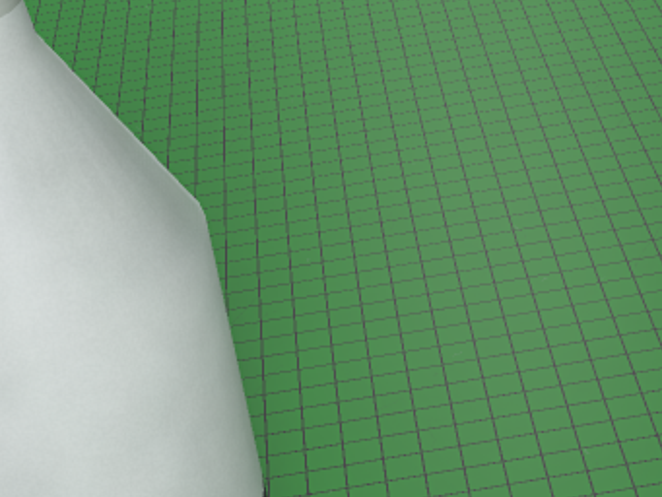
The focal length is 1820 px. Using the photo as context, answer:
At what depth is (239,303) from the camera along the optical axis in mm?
879

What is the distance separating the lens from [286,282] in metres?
0.890

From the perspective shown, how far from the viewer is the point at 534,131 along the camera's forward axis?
3.261 feet

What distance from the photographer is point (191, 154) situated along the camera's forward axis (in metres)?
1.035

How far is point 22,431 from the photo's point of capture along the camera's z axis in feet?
1.355

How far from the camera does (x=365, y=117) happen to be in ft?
3.422
